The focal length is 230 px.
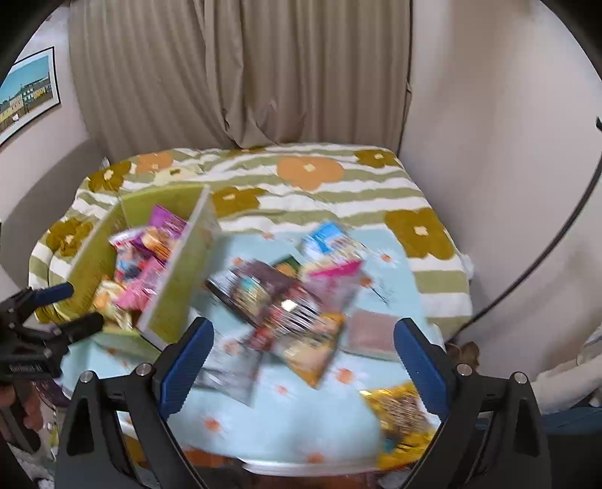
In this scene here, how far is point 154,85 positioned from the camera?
2.894 feet

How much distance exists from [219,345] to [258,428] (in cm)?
12.4

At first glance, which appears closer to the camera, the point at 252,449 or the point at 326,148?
the point at 252,449

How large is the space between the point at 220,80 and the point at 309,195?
0.829m

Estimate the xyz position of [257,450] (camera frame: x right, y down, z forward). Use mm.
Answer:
(-56, 246, 212)

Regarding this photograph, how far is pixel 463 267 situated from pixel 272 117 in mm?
1207

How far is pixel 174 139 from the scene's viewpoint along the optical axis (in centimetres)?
121.6

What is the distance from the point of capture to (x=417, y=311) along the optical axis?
340 mm

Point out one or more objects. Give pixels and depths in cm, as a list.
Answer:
- green striped flowered blanket (312, 181): 92.6 cm

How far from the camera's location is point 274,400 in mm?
264

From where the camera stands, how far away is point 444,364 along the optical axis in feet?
0.222

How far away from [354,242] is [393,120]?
122.0 cm

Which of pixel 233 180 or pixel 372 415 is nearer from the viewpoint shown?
pixel 372 415

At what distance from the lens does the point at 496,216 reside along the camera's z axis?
0.562 meters

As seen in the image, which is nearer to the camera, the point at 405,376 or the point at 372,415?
the point at 372,415

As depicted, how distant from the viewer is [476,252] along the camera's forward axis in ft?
2.245

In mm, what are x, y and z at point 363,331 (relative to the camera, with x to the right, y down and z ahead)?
(87, 105, 303)

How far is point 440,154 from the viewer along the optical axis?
84.2cm
